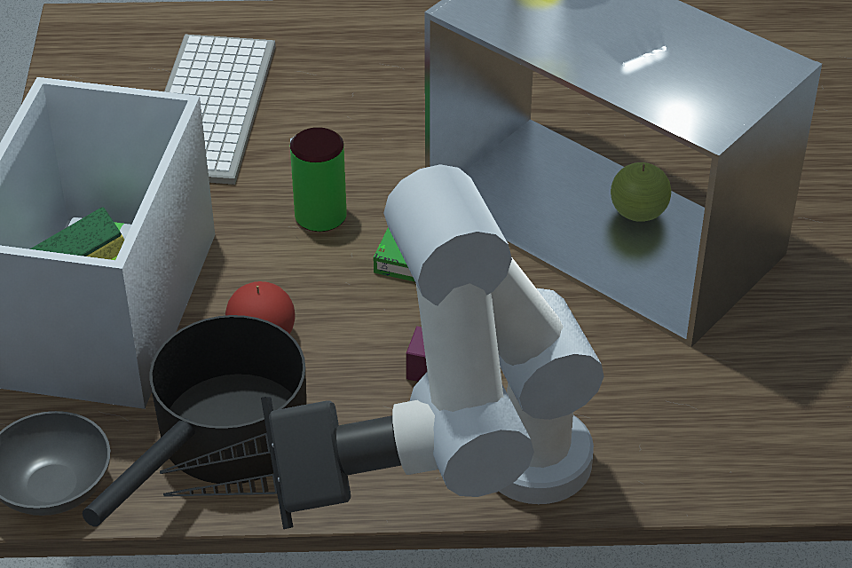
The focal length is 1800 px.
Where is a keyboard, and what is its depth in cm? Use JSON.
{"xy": [223, 93], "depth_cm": 244.6}
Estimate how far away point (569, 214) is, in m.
2.281
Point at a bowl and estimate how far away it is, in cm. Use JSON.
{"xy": [51, 462], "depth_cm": 199.0}
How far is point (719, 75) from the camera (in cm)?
202.0
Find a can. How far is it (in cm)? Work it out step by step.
Position in the image: (319, 178)
Opposite edges: (316, 127), (320, 231)
Span in the image = sqrt((320 - 316)^2 + (231 - 127)^2) = 104 px
True span ≈ 13.2 cm
Depth = focal length * true span / span in the image = 1800 * 13.2 / 104 = 228.5 cm
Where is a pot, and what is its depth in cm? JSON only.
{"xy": [213, 392], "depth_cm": 206.6}
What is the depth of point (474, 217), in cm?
166.4
